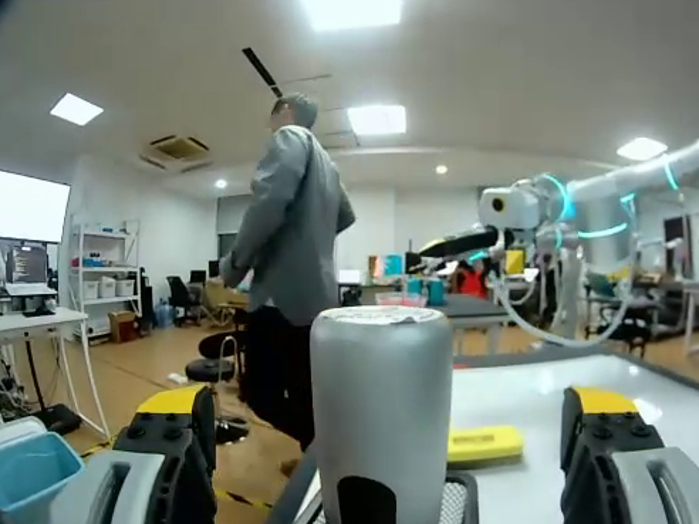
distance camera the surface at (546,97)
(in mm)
approximately 2147 mm

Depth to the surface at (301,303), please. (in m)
approximately 0.937 m

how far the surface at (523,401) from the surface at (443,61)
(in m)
approximately 2.493 m

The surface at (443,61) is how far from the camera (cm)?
approximately 197.0 cm

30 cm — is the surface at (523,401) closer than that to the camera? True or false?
false

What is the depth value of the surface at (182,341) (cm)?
approximately 358.0 cm

